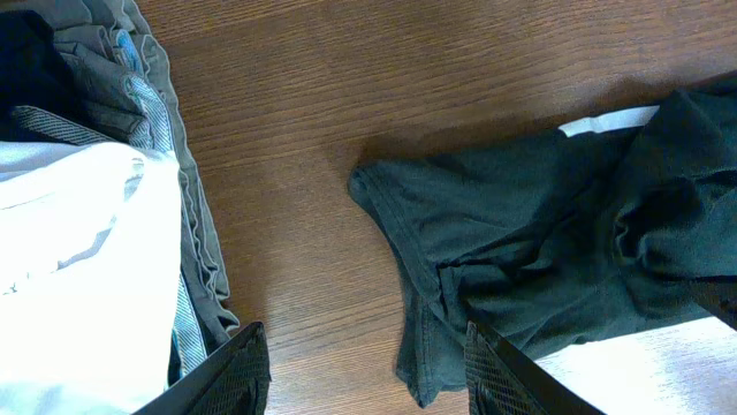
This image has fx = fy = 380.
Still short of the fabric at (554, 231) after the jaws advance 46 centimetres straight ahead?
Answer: No.
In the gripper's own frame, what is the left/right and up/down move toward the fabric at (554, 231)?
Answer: You'd move 14.7 centimetres to the right and 7.6 centimetres down.
